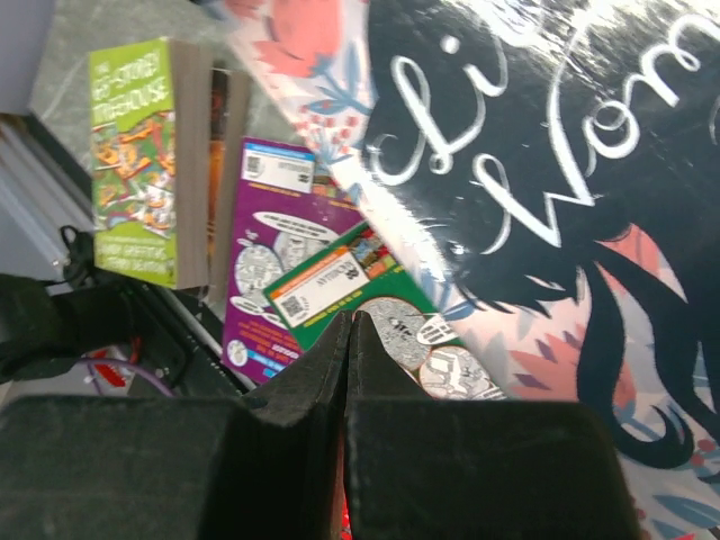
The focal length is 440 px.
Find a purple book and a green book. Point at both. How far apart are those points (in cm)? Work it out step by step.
Purple book: at (290, 208), depth ≈ 33.4 cm
Green book: at (149, 84), depth ≈ 35.2 cm
Gap across the image ≈ 15.6 cm
Depth gap = 35.2 − 33.4 = 1.8 cm
Distance = √(gap across the image² + depth gap²) = √(15.6² + 1.8²) = 15.7 cm
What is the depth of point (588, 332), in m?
0.102
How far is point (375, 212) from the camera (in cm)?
12.3
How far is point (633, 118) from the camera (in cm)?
9.0
